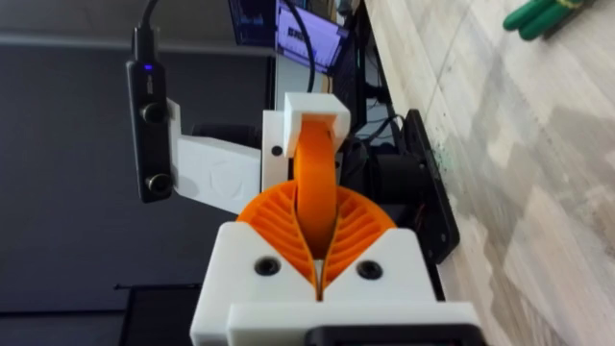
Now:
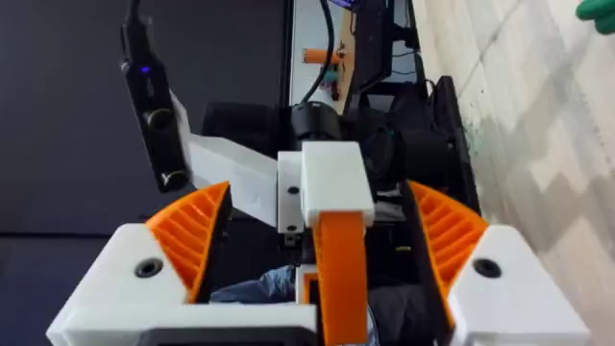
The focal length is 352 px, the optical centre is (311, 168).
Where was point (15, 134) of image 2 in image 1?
out of view
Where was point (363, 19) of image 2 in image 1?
[339, 82]
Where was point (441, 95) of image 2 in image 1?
[410, 125]
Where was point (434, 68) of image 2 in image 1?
[403, 105]
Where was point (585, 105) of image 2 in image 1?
[524, 100]
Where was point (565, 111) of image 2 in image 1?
[510, 109]
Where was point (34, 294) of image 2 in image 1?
out of view
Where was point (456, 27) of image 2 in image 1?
[418, 67]
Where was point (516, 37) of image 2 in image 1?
[465, 62]
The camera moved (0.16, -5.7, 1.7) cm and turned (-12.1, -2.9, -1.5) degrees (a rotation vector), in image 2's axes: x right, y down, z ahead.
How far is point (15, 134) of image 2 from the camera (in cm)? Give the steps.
In image 1: out of view, so can't triangulate
Depth by eye ≈ 147.9 cm
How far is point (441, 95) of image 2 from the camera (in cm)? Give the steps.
In image 1: (410, 125)
Lens distortion: small
With the camera's turn undone = (410, 125) rotated by (12.1, 2.9, 1.5) degrees = (437, 48)
Shift in y = 48 − 95 = -47 px
Pixels from centre = 48 − 168 = -120 px
Depth = (focal length × move down − pixels from centre × move ahead) / shift = (352 × (-5.7) − (-120) × 1.7) / (-47) = (-2006.4 − (-204)) / (-47) = -1802.4 / (-47) = 38.3 cm
